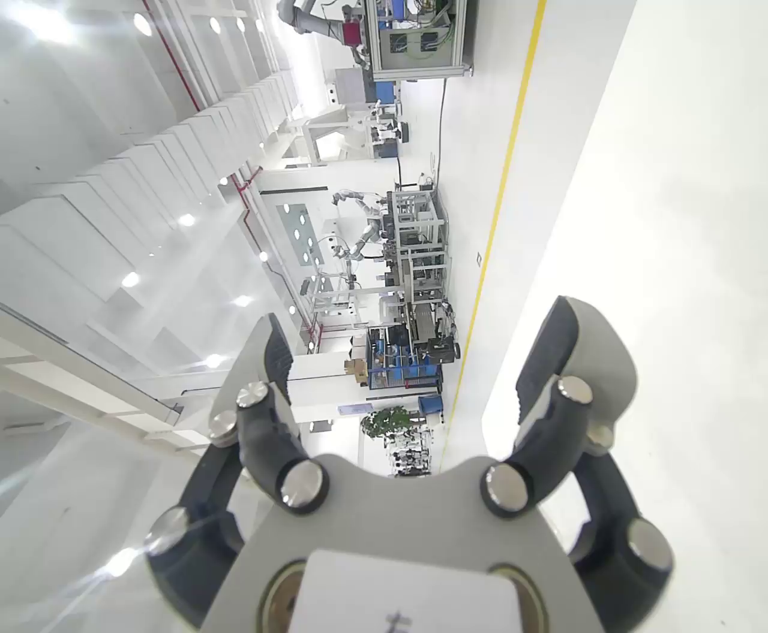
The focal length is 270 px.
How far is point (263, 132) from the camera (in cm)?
500.5
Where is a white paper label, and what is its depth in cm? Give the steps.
Pixel: (348, 592)
Edge pixels: (299, 591), (515, 591)
Apparent size = 515 - 299 = 216 px
Actual size ≈ 3.6 cm
Distance = focal length × actual size / apparent size = 270 × 3.6 / 216 = 4.5 cm
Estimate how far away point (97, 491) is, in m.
3.483
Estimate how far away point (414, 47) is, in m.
2.401
